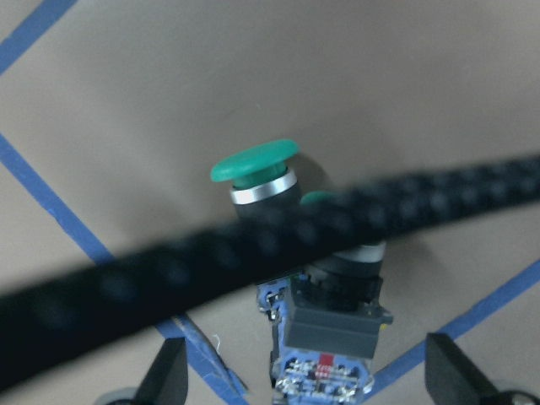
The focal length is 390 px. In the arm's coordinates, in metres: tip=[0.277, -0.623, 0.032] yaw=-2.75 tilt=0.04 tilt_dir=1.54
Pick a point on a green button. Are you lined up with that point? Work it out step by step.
Green button: pixel (259, 164)
Spot straight below the gripper: (302, 344)
Error right in the picture ≈ -0.016 m
Error up in the picture ≈ 0.074 m
Picture right, in the arm's axes = (cos(yaw), sin(yaw)) = (cos(-2.75), sin(-2.75)) = (-0.924, -0.382)
Picture up, in the arm's axes = (-sin(yaw), cos(yaw)) = (0.382, -0.924)
Move = error right · picture right + error up · picture up = -0.016 · (-0.924, -0.382) + 0.074 · (0.382, -0.924) = (0.043, -0.062) m
New position = tip + move = (0.277, -0.623) + (0.043, -0.062) = (0.320, -0.685) m
Distance to move = √(0.043² + (-0.062)²) = 0.075 m
Lined up (within 0.02 m)? 0.075 ≥ 0.02, so no
